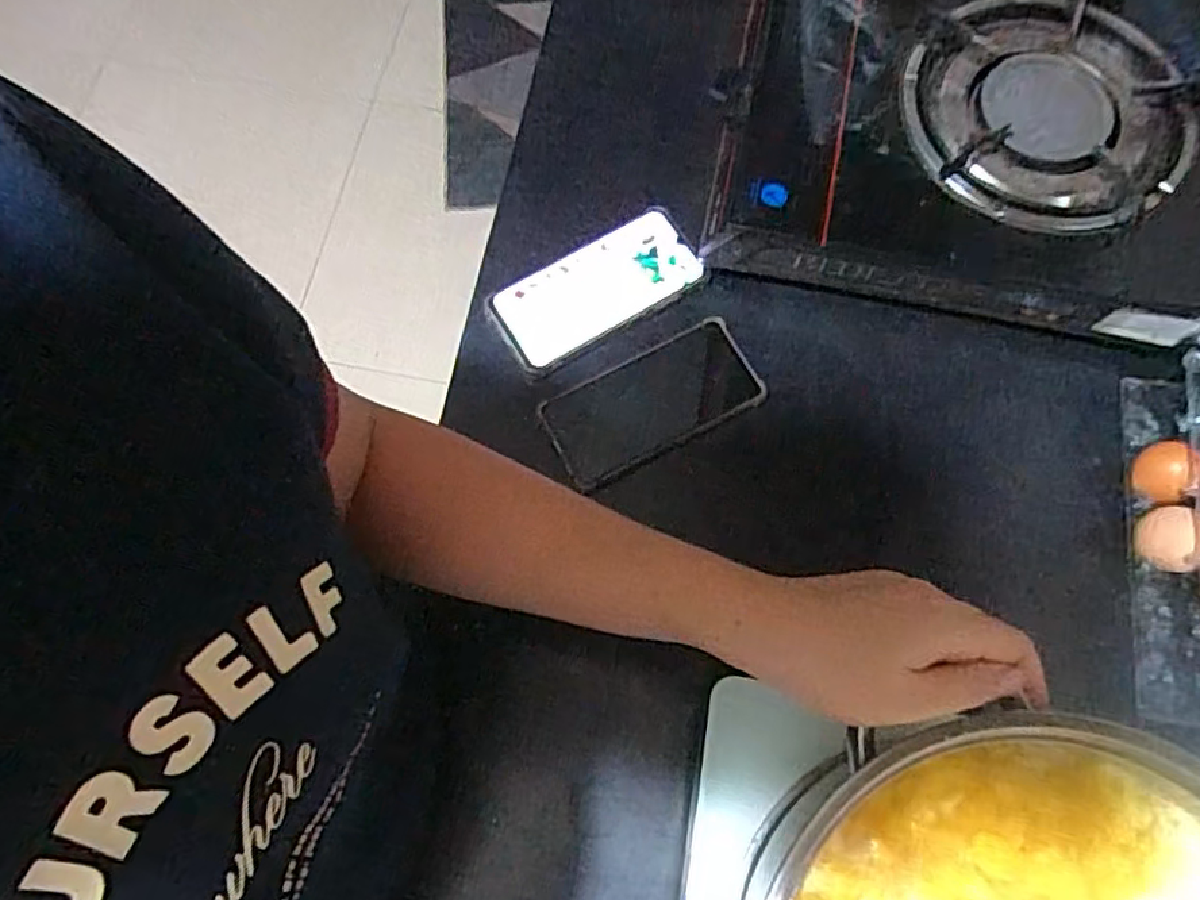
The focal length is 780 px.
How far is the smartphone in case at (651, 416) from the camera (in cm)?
58.9
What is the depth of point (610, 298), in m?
0.612
